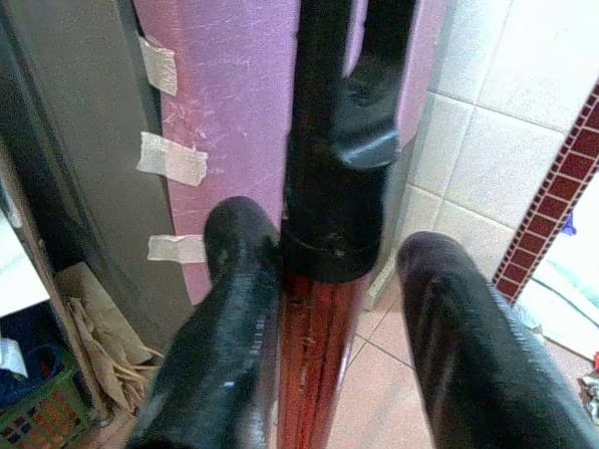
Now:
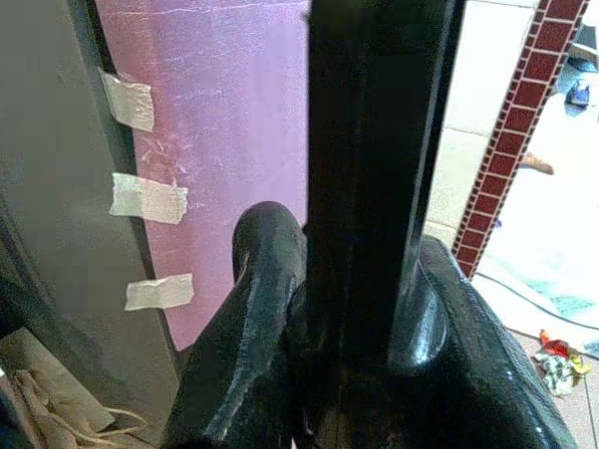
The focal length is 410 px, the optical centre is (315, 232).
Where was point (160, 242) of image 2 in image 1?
[180, 201]
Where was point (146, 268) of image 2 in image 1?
[169, 224]
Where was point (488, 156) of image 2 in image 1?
[562, 154]
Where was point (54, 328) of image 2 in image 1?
[105, 267]
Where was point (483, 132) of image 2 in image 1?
[559, 127]
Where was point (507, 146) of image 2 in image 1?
[585, 146]
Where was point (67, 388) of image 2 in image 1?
[112, 321]
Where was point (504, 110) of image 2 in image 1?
[588, 106]
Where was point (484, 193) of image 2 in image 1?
[551, 195]
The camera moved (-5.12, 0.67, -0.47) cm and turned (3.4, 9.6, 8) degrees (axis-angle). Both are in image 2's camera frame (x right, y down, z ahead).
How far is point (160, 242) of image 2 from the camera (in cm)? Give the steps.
Match in image 1: (180, 201)
Lens distortion: small
With the camera's turn undone = (180, 201) rotated by (-3.4, -9.6, -8) degrees = (97, 249)
Disparity in x = 97 - 160 = -63 px
Pixels from centre = 97 - 315 = -218 px
Depth = (focal length * move right - pixels from centre * move ahead) / disparity = (410 * (-5.12) - (-218) * (-0.47)) / (-63) = (-2099.2 - 102.46) / (-63) = -2201.66 / (-63) = 34.9 cm
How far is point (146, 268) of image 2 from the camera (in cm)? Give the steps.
Match in image 1: (169, 224)
Lens distortion: small
With the camera's turn undone = (169, 224) rotated by (-3.4, -9.6, -8) degrees = (88, 276)
Disparity in x = 88 - 146 = -58 px
Pixels from centre = 88 - 315 = -227 px
Depth = (focal length * move right - pixels from centre * move ahead) / disparity = (410 * (-5.12) - (-227) * (-0.47)) / (-58) = (-2099.2 - 106.69) / (-58) = -2205.89 / (-58) = 38.0 cm
